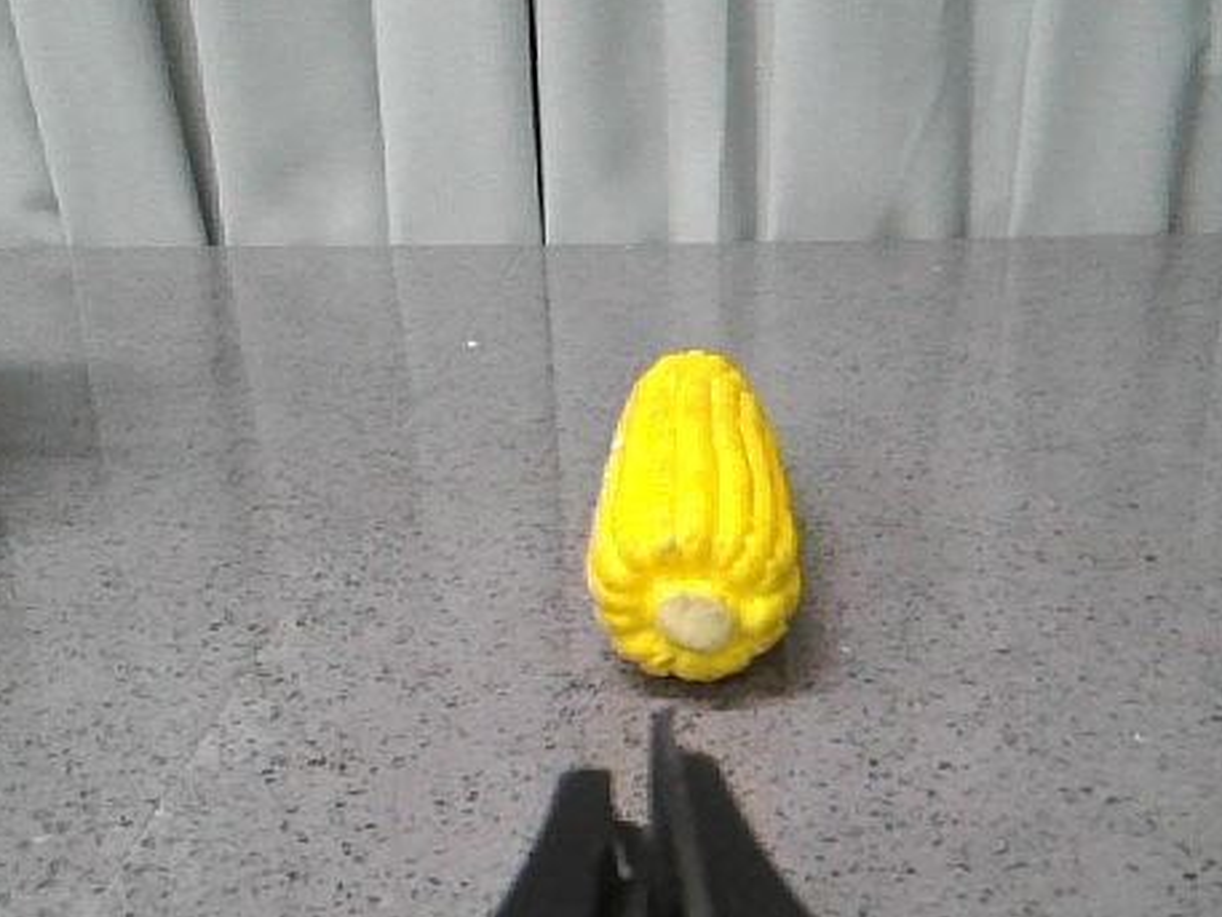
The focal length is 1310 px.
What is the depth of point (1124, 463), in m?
0.437
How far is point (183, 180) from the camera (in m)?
0.769
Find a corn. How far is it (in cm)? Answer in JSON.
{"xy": [693, 533], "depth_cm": 29.5}
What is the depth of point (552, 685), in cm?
31.9
